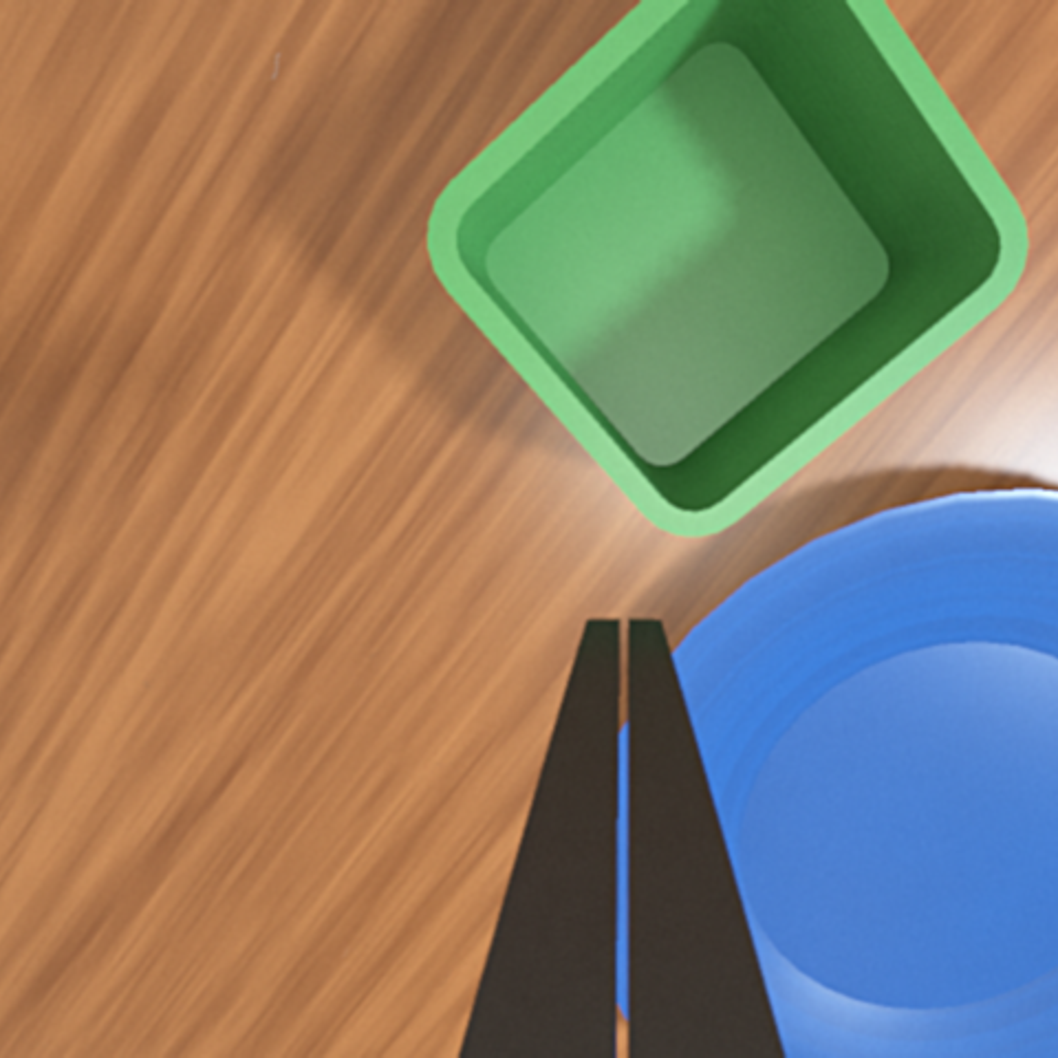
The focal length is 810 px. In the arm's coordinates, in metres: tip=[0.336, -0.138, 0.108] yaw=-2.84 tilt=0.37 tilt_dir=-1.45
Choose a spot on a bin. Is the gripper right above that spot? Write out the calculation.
Bin: pixel (728, 243)
Where the gripper would land: (594, 469)
Offset right in the picture ≈ 0.037 m
Offset up in the picture ≈ 0.063 m
Picture right, in the arm's axes = (cos(yaw), sin(yaw)) = (cos(-2.84), sin(-2.84)) = (-0.955, -0.297)
Picture up, in the arm's axes = (-sin(yaw), cos(yaw)) = (0.297, -0.955)
Move = offset right × picture right + offset up × picture up = 0.037 × (-0.955, -0.297) + 0.063 × (0.297, -0.955) = (-0.017, -0.071) m
New position = tip + move = (0.336, -0.138) + (-0.017, -0.071) = (0.319, -0.209) m
Length of the move = √((-0.017)² + (-0.071)²) = 0.073 m
Lined up (within 0.02 m)? 0.073 ≥ 0.02, so no
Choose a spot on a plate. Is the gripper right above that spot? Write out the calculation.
Plate: pixel (1006, 781)
Where the gripper would land: (594, 469)
Offset right in the picture ≈ 0.136 m
Offset up in the picture ≈ -0.106 m
Picture right, in the arm's axes = (cos(yaw), sin(yaw)) = (cos(-2.84), sin(-2.84)) = (-0.955, -0.297)
Picture up, in the arm's axes = (-sin(yaw), cos(yaw)) = (0.297, -0.955)
Move = offset right × picture right + offset up × picture up = 0.136 × (-0.955, -0.297) + (-0.106) × (0.297, -0.955) = (-0.161, 0.061) m
New position = tip + move = (0.336, -0.138) + (-0.161, 0.061) = (0.175, -0.077) m
Length of the move = √((-0.161)² + 0.061²) = 0.172 m
Lined up (within 0.02 m)? 0.172 ≥ 0.02, so no
